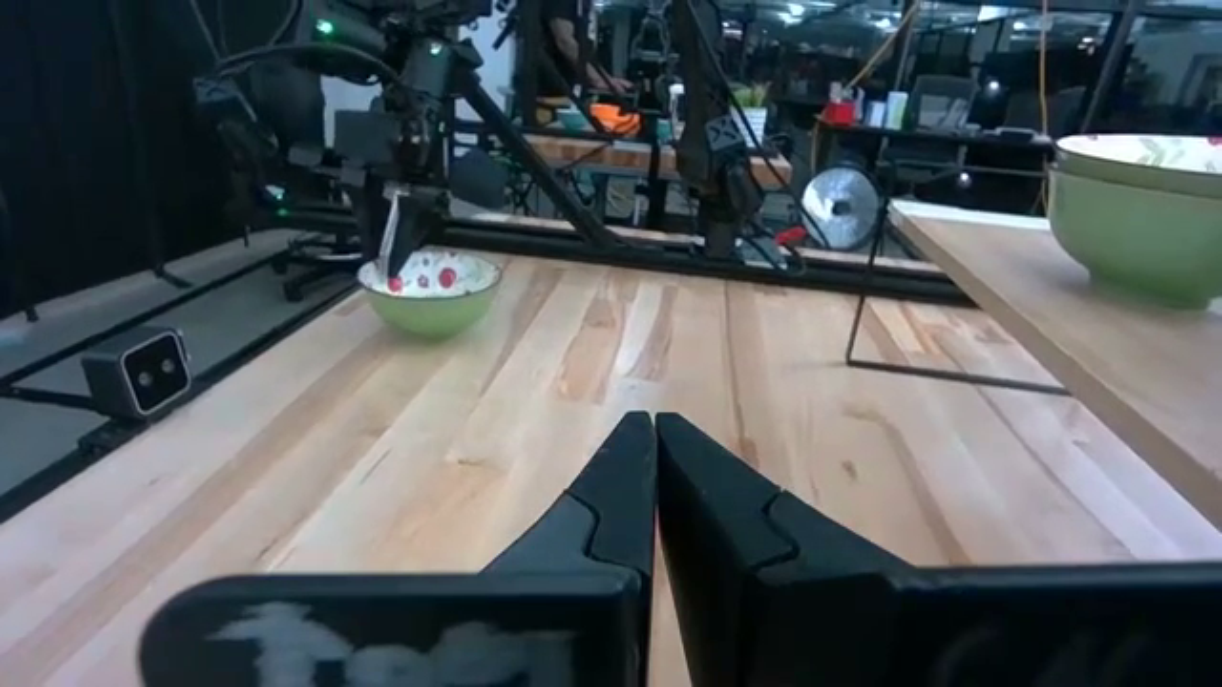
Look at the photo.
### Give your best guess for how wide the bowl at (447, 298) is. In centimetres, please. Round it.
10 cm.

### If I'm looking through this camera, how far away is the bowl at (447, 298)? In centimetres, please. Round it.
51 cm.

